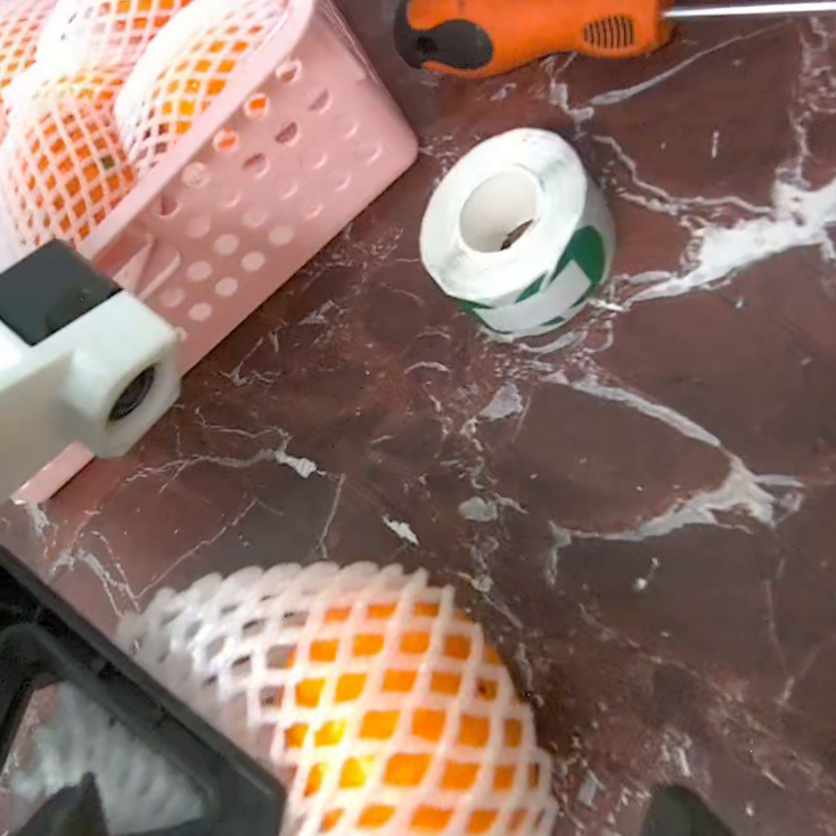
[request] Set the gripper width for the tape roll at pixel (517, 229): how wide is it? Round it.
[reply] Approx. 2 inches.
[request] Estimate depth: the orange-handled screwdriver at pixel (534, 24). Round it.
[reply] Approx. 10 inches.
